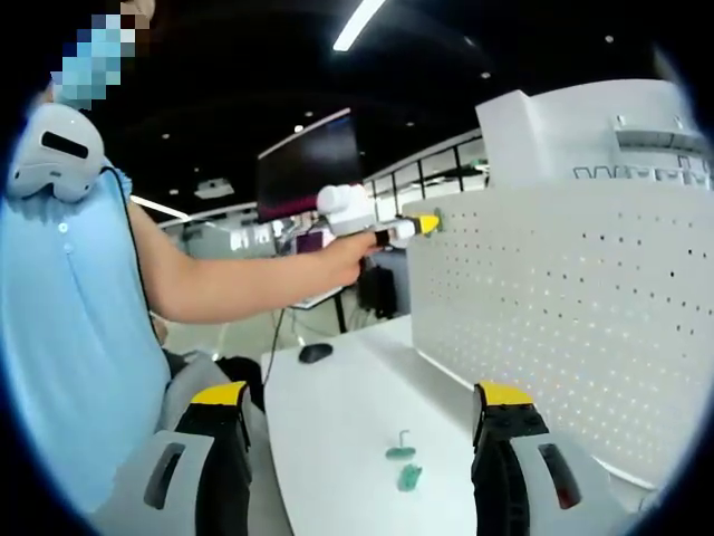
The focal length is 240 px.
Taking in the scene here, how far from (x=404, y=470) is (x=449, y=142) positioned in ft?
14.575

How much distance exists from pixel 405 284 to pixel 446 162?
9.187ft

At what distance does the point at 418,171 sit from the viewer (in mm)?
4499

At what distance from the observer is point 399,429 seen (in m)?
0.334

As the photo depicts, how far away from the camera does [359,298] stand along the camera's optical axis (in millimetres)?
3154

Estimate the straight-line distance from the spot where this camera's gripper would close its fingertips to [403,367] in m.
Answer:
0.432

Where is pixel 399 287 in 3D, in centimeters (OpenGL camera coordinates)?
(42.4, -13.3, -262.5)

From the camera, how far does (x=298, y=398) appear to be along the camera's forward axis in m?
0.443

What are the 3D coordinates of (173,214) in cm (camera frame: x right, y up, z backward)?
(-425.2, 137.0, -393.2)

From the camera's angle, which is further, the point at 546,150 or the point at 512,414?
the point at 546,150

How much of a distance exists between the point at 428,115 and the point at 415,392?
3.431 meters

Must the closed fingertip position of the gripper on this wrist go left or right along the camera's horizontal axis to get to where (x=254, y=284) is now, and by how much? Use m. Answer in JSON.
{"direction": "left", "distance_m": 0.145}

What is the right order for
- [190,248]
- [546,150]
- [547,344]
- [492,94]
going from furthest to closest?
1. [190,248]
2. [492,94]
3. [546,150]
4. [547,344]

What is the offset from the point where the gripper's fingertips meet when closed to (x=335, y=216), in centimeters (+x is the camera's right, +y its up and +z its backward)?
(-4.9, 13.8, -19.1)

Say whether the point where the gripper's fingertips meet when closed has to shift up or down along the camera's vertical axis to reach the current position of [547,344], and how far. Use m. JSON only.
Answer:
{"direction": "down", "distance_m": 0.039}

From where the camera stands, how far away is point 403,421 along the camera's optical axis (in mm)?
351

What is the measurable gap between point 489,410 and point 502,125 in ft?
9.857

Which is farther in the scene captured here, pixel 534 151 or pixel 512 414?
pixel 534 151

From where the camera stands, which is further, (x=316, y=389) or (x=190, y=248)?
(x=190, y=248)

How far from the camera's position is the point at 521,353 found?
11.18 inches

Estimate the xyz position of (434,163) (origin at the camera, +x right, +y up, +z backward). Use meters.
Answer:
(1.419, 2.200, -4.112)

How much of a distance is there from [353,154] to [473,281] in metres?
0.570

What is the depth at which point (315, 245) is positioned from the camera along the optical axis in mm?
1011

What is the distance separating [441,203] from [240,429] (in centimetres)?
42.8

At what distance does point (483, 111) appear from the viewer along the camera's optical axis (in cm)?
208.4

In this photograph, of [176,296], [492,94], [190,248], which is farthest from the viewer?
[190,248]

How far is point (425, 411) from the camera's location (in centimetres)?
36.7
